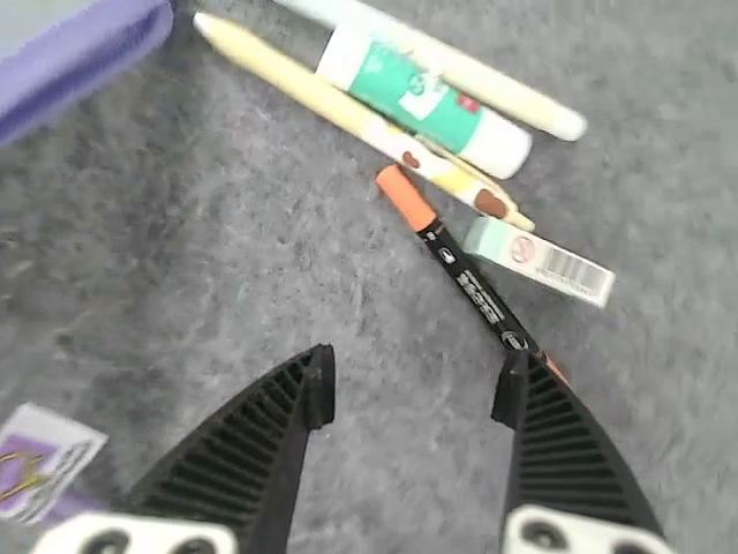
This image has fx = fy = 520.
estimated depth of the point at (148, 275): 7.3 inches
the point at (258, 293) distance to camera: 7.7 inches
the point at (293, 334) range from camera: 7.8 inches
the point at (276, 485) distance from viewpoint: 3.4 inches
